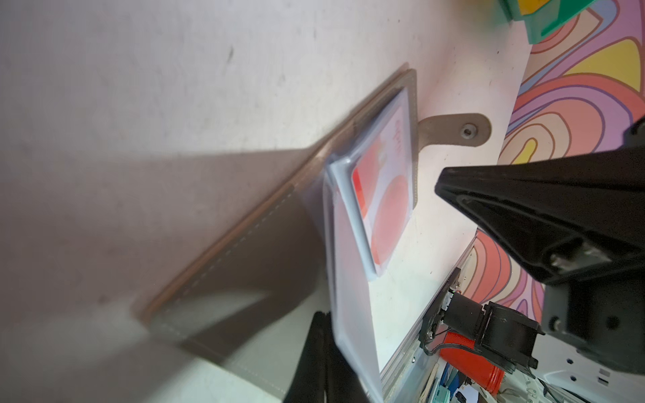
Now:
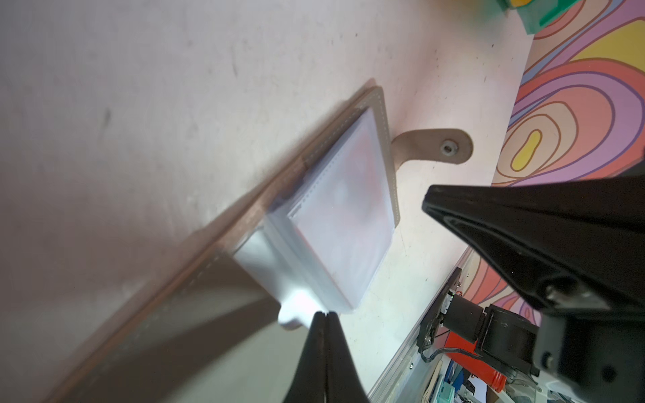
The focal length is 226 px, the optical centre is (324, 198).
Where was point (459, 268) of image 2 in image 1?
[458, 268]
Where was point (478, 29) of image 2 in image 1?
[487, 34]
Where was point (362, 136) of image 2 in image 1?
[398, 111]
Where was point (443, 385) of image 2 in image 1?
[439, 388]
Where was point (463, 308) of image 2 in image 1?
[463, 306]
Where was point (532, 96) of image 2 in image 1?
[529, 107]
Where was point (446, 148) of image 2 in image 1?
[466, 131]
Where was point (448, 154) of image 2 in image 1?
[468, 137]
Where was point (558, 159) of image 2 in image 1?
hidden
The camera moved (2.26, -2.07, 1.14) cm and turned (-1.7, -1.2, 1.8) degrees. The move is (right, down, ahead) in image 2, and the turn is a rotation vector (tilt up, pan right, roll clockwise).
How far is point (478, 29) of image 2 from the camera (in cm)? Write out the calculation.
In image 1: (487, 34)
Lens distortion: small, but non-square pixels can throw off triangulation
Depth ~ 20.6 cm
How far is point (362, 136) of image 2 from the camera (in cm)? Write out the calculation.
In image 1: (398, 111)
Lens distortion: small
Without the rotation = (398, 111) rotated by (1.7, 1.2, -1.8) degrees = (401, 100)
Shift in x = 401 - 362 = 39 px
Pixels from centre = 401 - 324 = 77 px
Depth = (focal length * move right - pixels from centre * move ahead) / shift = (226 * 2.26 - 77 * 1.14) / 39 = (510.76 - 87.78) / 39 = 422.98 / 39 = 10.8 cm
